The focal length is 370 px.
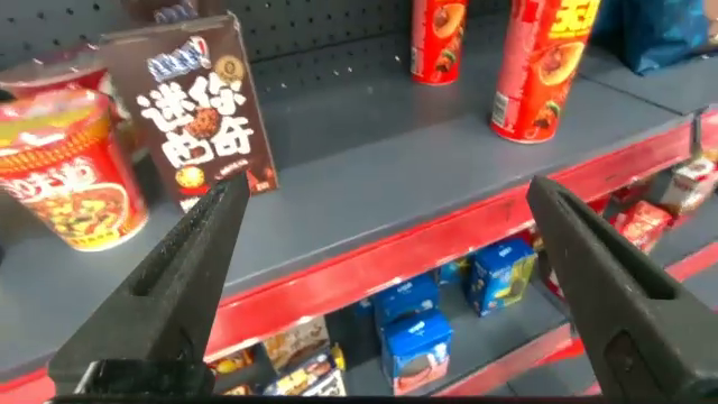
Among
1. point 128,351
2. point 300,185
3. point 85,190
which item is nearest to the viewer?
point 128,351

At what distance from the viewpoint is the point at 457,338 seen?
63.7cm

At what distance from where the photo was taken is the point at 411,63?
0.541m

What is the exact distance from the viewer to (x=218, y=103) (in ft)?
0.881

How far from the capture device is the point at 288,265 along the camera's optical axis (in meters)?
0.272

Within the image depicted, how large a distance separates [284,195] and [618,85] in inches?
17.61

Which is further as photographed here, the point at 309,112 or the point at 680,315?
the point at 309,112

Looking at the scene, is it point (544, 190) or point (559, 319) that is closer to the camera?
point (544, 190)

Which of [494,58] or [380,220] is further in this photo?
[494,58]

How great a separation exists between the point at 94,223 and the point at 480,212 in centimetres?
30.4

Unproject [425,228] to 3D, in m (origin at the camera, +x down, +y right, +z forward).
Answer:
(0.019, 0.054, 0.304)

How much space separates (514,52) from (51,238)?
43.0 cm

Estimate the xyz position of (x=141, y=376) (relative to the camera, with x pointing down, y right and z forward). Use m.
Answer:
(0.031, -0.040, 0.066)

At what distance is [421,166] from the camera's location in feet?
1.176

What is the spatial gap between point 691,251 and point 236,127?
92.9 centimetres

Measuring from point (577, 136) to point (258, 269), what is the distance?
0.343 metres

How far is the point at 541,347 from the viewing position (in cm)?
65.6

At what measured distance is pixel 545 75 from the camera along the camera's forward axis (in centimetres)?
33.3

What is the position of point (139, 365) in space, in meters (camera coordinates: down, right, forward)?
(0.029, -0.040, 0.066)

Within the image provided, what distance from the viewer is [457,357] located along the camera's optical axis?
0.612 metres

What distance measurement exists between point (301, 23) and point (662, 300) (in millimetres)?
460

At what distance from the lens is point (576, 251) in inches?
3.83

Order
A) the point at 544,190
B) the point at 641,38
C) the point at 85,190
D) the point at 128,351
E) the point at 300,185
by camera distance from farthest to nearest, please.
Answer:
the point at 641,38 → the point at 300,185 → the point at 85,190 → the point at 544,190 → the point at 128,351
